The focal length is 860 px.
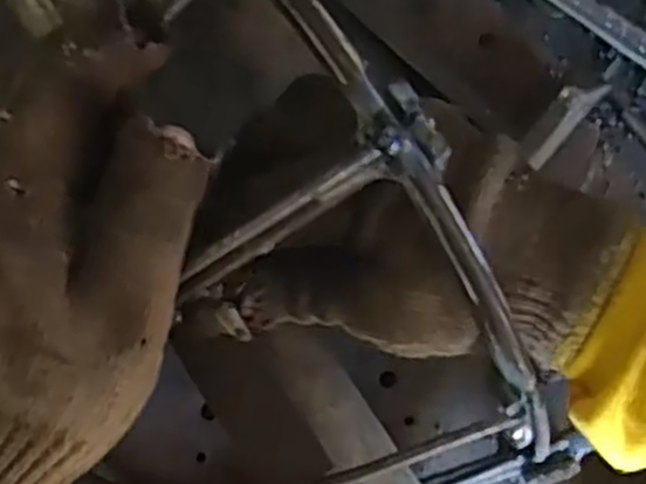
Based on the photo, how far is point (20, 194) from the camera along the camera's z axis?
245 millimetres

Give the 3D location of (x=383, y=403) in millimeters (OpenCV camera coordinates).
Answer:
(27, 73, 383)

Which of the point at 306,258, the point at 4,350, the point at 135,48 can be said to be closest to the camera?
the point at 4,350

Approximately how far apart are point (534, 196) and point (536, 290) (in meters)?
0.03

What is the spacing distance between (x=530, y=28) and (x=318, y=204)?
0.654 ft

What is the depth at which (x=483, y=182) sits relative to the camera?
285 millimetres

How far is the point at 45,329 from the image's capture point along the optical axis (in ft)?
0.78

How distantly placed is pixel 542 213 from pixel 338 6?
157 millimetres

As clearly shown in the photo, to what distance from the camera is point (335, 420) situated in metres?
0.33

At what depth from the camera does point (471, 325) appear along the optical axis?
0.29 metres

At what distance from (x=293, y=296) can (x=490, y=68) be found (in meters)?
0.16

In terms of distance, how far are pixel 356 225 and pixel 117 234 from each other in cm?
7.8

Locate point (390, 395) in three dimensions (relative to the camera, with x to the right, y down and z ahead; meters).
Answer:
(0.030, 0.069, 0.382)

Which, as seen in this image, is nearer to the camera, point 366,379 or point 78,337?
point 78,337

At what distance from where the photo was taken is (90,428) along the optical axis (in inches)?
9.85

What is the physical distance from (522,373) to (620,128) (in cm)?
17.8

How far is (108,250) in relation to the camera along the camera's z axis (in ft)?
0.82

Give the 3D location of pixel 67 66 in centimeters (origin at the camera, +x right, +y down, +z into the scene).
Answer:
(-7.4, -5.1, 26.1)

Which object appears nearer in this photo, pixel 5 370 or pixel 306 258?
pixel 5 370

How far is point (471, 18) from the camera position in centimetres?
40.0

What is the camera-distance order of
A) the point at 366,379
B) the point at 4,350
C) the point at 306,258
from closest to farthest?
the point at 4,350 < the point at 306,258 < the point at 366,379

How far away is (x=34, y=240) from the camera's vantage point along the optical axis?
9.50 inches
